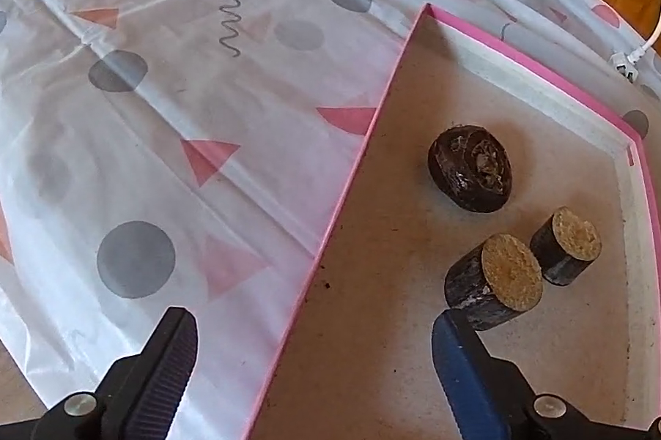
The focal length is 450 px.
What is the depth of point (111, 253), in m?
0.156
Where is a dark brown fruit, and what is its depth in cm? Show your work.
Position in the image: (469, 166)
Opposite edges: (439, 135), (506, 201)
Apparent size = √((506 - 439)² + (201 - 135)²) = 94 px
Actual size ≈ 4.4 cm
Depth = focal length × actual size / apparent size = 450 × 4.4 / 94 = 21.1 cm
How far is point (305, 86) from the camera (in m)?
0.230
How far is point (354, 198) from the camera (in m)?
0.194
